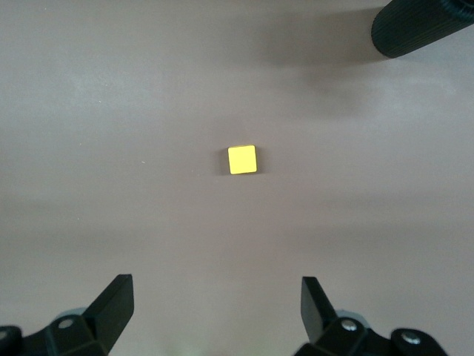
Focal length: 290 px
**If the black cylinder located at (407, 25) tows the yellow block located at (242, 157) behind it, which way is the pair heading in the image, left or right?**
right

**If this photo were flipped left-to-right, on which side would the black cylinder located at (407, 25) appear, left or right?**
left

